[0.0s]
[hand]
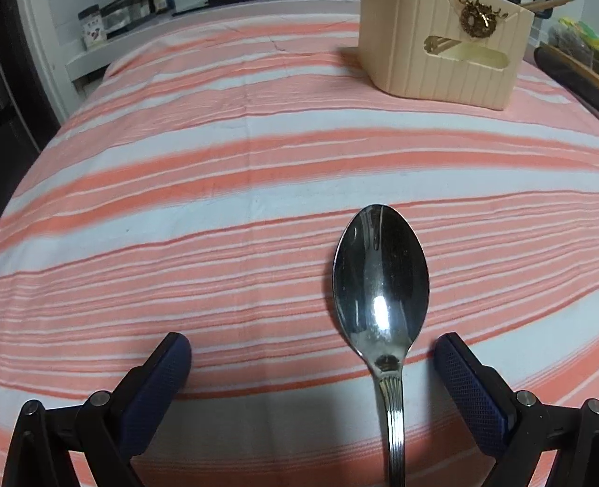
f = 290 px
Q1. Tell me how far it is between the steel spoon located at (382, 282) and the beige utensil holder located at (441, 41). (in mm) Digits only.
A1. 224

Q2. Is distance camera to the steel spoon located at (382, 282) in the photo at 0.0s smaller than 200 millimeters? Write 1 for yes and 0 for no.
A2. 1

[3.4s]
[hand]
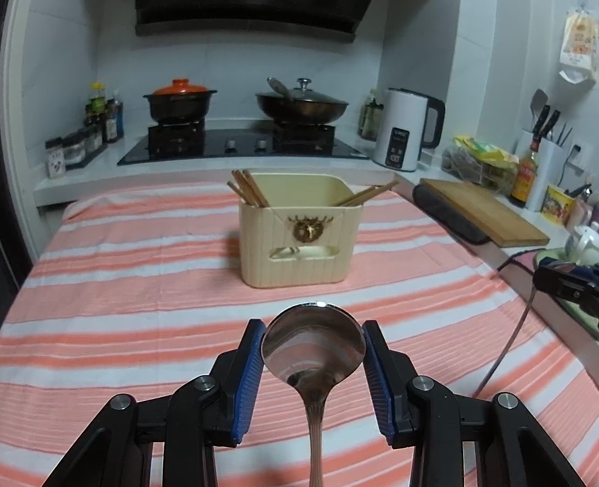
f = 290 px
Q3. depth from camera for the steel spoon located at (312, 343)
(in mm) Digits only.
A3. 104

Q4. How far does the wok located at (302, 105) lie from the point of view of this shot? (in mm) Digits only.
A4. 814

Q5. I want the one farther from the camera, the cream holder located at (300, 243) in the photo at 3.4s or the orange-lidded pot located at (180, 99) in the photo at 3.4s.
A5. orange-lidded pot

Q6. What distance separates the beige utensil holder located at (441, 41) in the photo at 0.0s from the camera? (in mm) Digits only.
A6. 185

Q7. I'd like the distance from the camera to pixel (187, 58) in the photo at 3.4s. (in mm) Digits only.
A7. 948

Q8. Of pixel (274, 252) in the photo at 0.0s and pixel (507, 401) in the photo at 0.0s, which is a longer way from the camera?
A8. pixel (274, 252) in the photo at 0.0s

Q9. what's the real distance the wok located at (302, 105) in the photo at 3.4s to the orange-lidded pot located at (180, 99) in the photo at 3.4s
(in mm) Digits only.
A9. 376

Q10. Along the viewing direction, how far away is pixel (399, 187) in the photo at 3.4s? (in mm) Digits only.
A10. 783

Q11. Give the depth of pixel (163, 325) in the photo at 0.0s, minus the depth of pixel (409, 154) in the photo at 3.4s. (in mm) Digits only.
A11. -670

